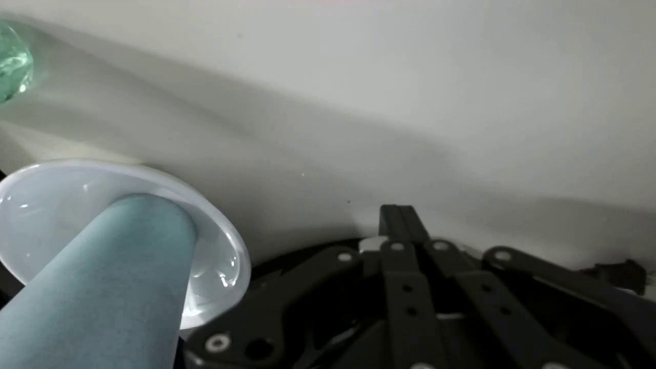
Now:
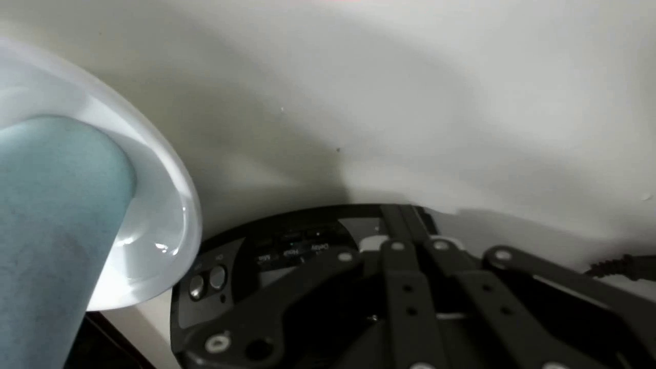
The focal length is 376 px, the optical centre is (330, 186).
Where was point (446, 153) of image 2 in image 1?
[435, 198]
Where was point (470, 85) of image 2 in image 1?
[447, 151]
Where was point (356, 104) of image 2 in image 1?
[361, 169]
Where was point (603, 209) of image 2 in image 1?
[572, 231]
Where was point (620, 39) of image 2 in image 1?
[562, 113]
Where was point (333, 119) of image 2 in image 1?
[344, 179]
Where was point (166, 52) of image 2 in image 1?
[218, 145]
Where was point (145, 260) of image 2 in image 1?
[209, 287]
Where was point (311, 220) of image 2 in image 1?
hidden
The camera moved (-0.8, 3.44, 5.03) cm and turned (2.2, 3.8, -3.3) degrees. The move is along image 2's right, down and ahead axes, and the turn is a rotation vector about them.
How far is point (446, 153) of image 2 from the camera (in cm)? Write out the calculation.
In image 1: (435, 198)
Lens distortion: small
Without the rotation = (435, 198) rotated by (-2.2, -3.8, 3.3) degrees = (408, 217)
Disparity in y = 217 - 153 = 64 px
Pixels from centre = 217 - 186 = 31 px
Depth = (focal length * move down - pixels from centre * move ahead) / disparity = (376 * 3.44 - 31 * 5.03) / 64 = (1293.44 - 155.93) / 64 = 1137.51 / 64 = 17.8 cm
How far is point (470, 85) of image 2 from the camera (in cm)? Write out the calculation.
In image 1: (447, 151)
Lens distortion: small
Without the rotation = (447, 151) rotated by (-2.2, -3.8, 3.3) degrees = (421, 172)
Disparity in y = 172 - 85 = 87 px
Pixels from centre = 172 - 186 = -14 px
Depth = (focal length * move down - pixels from centre * move ahead) / disparity = (376 * 3.44 - (-14) * 5.03) / 87 = (1293.44 - (-70.42)) / 87 = 1363.86 / 87 = 15.7 cm
